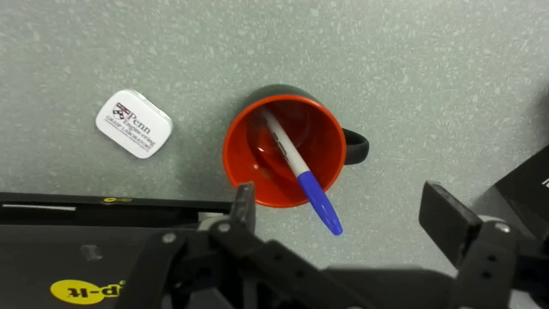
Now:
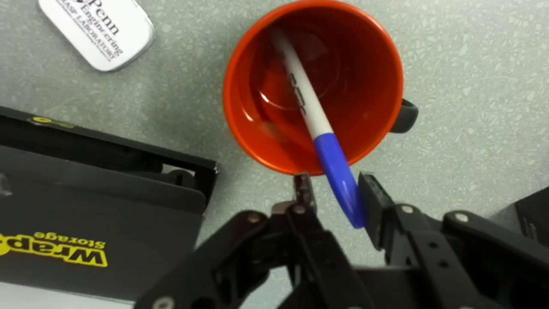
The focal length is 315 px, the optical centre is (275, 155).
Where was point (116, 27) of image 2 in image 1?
[148, 128]
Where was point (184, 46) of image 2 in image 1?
[196, 127]
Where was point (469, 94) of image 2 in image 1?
[422, 109]
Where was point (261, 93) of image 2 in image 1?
[259, 148]
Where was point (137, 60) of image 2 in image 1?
[166, 144]
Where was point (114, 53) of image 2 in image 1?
[149, 145]
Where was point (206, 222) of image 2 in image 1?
hidden
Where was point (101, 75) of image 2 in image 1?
[143, 160]
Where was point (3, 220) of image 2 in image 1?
[98, 276]
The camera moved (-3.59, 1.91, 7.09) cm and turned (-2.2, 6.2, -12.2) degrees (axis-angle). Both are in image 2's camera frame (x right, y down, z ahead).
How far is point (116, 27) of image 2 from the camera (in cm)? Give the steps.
Match in image 1: (148, 128)
Lens distortion: small
Without the rotation = (148, 128) rotated by (2.2, -6.2, 12.2) degrees = (116, 83)
Parallax in y = 83 − 27 = 56 px
Pixels from centre = 83 − 155 = -72 px
Depth = (focal length × move down − pixels from centre × move ahead) ÷ parallax = (315 × 1.91 − (-72) × 7.09) ÷ 56 = (601.65 − (-510.48)) ÷ 56 = 1112.13 ÷ 56 = 19.9 cm
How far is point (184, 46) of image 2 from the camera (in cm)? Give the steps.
Match in image 1: (196, 127)
Lens distortion: small
Without the rotation = (196, 127) rotated by (2.2, -6.2, 12.2) degrees = (168, 93)
Parallax in y = 93 − 46 = 47 px
Pixels from centre = 93 − 155 = -62 px
Depth = (focal length × move down − pixels from centre × move ahead) ÷ parallax = (315 × 1.91 − (-62) × 7.09) ÷ 47 = (601.65 − (-439.58)) ÷ 47 = 1041.23 ÷ 47 = 22.2 cm
